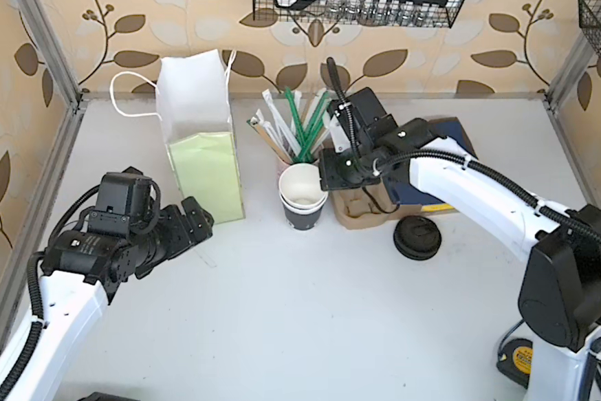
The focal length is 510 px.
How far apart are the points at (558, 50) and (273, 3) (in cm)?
69.7
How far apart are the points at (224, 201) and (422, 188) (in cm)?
45.8
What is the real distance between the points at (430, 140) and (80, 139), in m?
0.829
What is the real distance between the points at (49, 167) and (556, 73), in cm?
120.7
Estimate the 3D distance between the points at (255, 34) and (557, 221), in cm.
77.1
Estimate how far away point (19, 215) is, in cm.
106.6
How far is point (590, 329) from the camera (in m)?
0.542
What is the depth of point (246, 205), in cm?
103.5
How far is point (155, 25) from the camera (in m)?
1.106
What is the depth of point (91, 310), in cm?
51.2
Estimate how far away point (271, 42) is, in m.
1.139
